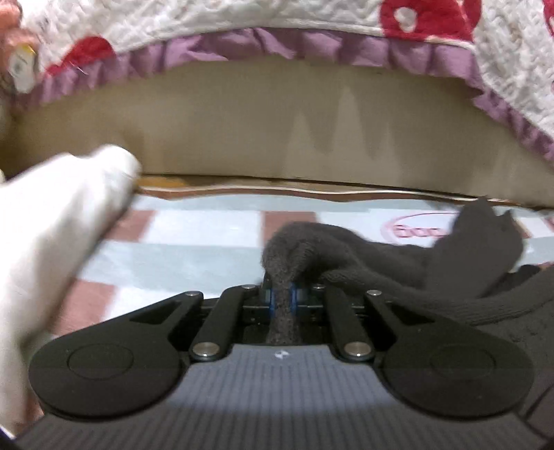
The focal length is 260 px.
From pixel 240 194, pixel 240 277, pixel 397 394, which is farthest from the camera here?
pixel 240 194

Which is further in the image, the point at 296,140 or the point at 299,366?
the point at 296,140

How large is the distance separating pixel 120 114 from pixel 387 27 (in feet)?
1.348

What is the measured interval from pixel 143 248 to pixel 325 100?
0.974ft

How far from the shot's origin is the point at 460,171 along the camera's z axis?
36.7 centimetres

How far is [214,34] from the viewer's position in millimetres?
253

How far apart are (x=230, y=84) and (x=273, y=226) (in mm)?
200

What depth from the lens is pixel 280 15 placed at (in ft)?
0.802

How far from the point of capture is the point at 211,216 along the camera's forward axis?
1.026ft

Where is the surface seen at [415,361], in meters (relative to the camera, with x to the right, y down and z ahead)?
(0.035, 0.038, 0.051)

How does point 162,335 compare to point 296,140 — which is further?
point 296,140

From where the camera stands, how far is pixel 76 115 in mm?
323

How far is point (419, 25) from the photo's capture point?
22.5cm

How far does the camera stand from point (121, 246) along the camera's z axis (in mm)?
254

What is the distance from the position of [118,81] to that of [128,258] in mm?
268

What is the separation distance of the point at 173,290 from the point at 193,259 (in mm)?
43

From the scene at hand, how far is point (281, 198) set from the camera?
0.352 metres

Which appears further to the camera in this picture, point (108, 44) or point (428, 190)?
point (428, 190)

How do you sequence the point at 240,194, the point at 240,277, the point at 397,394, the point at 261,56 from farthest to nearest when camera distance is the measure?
the point at 240,194
the point at 261,56
the point at 240,277
the point at 397,394

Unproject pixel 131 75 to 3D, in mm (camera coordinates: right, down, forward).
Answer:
(-213, -202, 287)

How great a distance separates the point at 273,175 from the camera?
39.2 cm

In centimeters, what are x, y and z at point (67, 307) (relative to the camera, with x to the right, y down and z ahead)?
(-20.6, 9.0, 17.5)

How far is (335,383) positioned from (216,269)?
8.17 inches
